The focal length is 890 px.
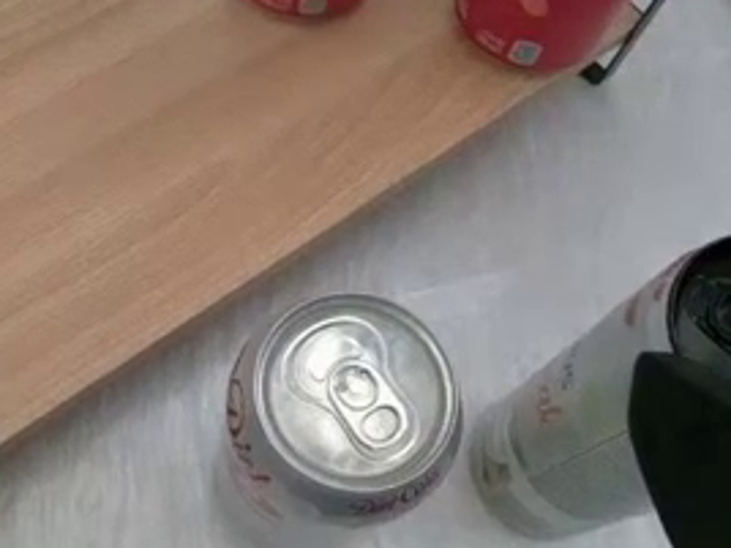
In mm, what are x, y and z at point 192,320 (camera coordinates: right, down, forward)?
(-62, 16, 310)

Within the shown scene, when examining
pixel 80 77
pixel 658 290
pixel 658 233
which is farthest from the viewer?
pixel 658 233

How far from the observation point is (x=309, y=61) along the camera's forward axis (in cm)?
36.2

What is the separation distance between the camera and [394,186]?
346 millimetres

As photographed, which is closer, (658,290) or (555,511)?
(658,290)

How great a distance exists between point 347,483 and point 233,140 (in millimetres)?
163

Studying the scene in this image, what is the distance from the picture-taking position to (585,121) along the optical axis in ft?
1.430

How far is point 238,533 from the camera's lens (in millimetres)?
331

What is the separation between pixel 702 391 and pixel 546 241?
1.018ft

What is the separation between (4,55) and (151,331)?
133mm

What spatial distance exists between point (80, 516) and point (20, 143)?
0.143 metres

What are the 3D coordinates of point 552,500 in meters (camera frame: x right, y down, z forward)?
(0.060, 0.075, 0.306)

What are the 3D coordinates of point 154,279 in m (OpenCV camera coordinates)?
(-0.077, 0.002, 0.312)

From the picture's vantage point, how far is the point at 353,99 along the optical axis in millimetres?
358

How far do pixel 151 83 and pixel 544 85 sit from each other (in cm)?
16.1

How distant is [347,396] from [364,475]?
2.1 centimetres

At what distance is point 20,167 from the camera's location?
320 mm

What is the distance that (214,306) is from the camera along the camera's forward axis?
31.3 centimetres

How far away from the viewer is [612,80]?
449 mm

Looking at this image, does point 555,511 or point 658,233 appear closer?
point 555,511

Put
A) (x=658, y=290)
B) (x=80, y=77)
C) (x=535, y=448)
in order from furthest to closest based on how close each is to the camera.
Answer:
(x=80, y=77) > (x=535, y=448) > (x=658, y=290)

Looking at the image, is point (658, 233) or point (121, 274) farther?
point (658, 233)

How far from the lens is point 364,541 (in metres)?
0.339
